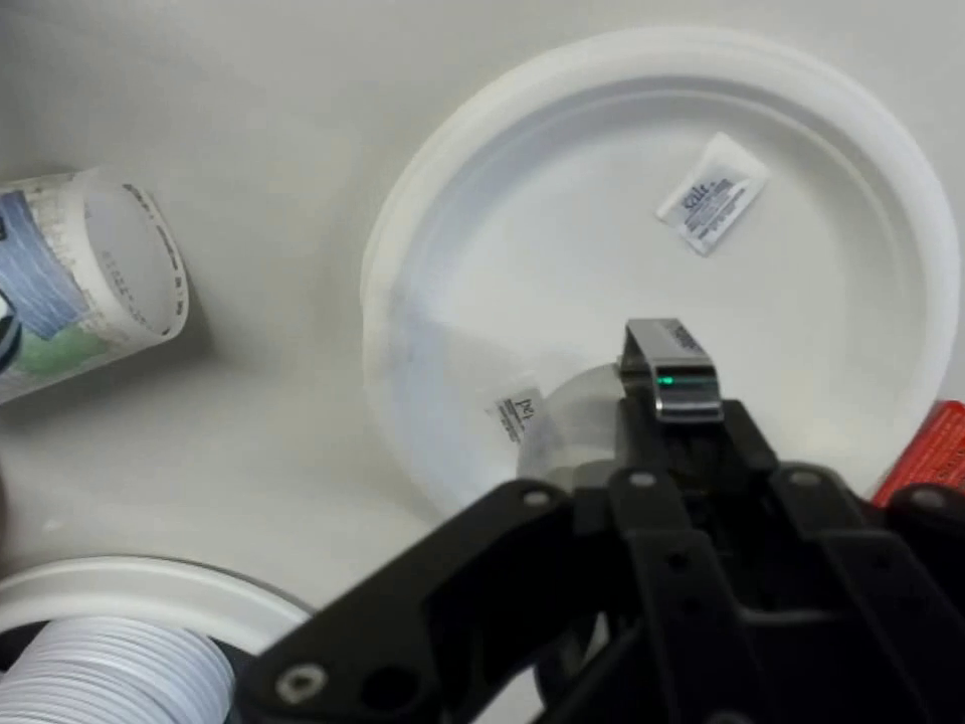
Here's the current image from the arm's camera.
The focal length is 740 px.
More than 0.01 metres wide: is that true of the salt packet located at (713, 192)? -> Yes
I need to know which of the plate located at (403, 231) and the shiny handle located at (676, 362) is farther from the camera. Use a full sentence. -> In terms of distance to the camera, between the plate located at (403, 231) and the shiny handle located at (676, 362) the larger belongs to the plate.
How much distance separates the camera from the salt packet located at (713, 192), in meters? Use a full sentence. -> The salt packet located at (713, 192) sits 0.27 metres from the camera.
Report the longest visible dimension of the salt packet located at (713, 192). Measure in meters. Use a full sentence. -> Judging from the image, the salt packet located at (713, 192) is about 0.04 metres long.
Please compute the straight-line distance between the salt packet located at (713, 192) and the plate located at (403, 231). Measure in meters. Use a full sentence. -> In the real scene, the salt packet located at (713, 192) and the plate located at (403, 231) are separated by 0.11 metres, point to point.
